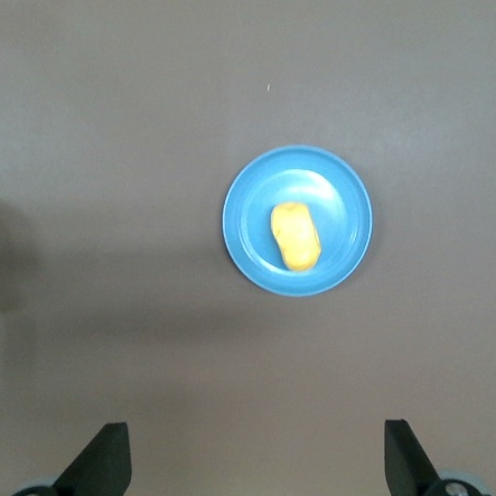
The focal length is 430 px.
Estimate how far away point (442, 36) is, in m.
0.545
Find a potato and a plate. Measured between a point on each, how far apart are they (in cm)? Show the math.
Potato: at (297, 235), depth ≈ 54.6 cm
Plate: at (344, 217), depth ≈ 58.4 cm
Gap in the image plane ≈ 7.0 cm
Depth gap = 58.4 − 54.6 = 3.8 cm
Distance = √(gap in the image plane² + depth gap²) = √(7.0² + 3.8²) = 8.0 cm
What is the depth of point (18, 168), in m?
0.587
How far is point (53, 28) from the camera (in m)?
0.553
